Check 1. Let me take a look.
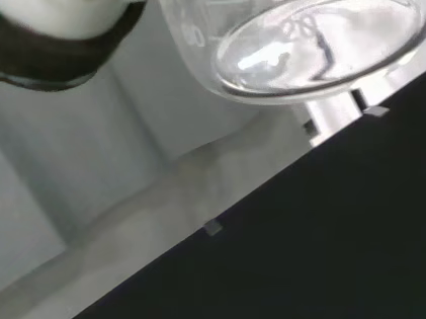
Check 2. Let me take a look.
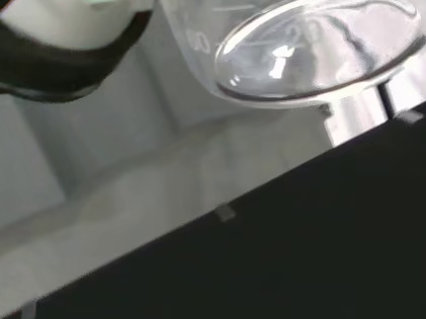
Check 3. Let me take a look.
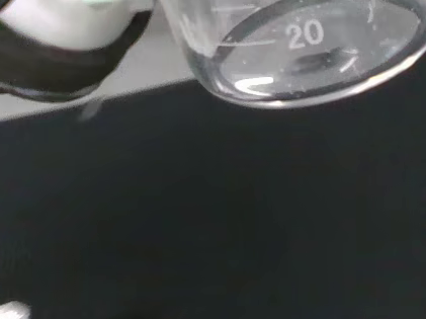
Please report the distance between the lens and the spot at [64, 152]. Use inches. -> 25.8
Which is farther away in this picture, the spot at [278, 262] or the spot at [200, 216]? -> spot at [200, 216]
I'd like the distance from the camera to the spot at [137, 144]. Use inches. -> 24.4
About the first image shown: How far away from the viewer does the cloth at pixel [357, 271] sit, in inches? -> 22.4
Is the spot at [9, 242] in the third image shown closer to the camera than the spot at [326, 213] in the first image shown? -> Yep
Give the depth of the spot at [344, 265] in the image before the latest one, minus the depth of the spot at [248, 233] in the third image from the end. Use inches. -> -5.9
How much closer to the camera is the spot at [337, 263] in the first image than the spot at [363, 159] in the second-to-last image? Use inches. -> 5.9
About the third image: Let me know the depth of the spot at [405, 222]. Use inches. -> 16.7
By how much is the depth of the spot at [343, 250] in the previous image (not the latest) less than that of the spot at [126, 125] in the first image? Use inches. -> 31.4
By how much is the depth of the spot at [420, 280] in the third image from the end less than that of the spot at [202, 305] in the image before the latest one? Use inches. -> 3.7
